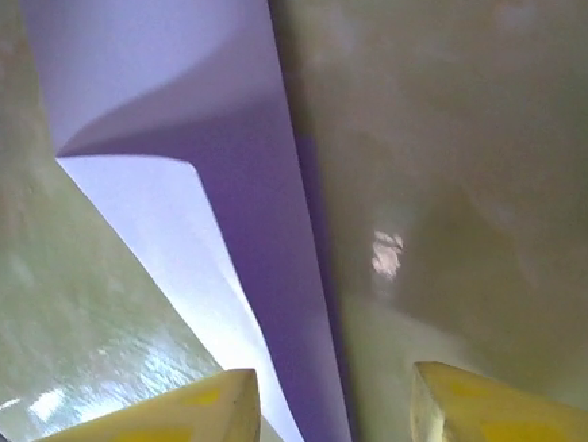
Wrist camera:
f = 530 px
I need to know which is nearer the camera, the spot at (119, 439) or the spot at (47, 410).
Answer: The spot at (119, 439)
Please report the distance between the lens and the spot at (61, 388). Measure in centimetres. A rough figure will do. Say it as you would aloud.
Answer: Twenty-two centimetres
How far away from the viewer does the spot at (43, 42) sit (centimetres)? A rough figure will do. Say it as you would aloud.
Answer: Sixteen centimetres
